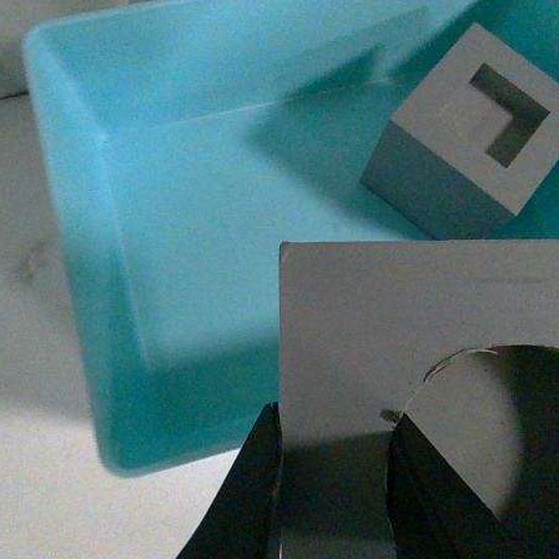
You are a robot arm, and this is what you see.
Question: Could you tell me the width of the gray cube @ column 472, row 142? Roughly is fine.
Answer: 9 cm

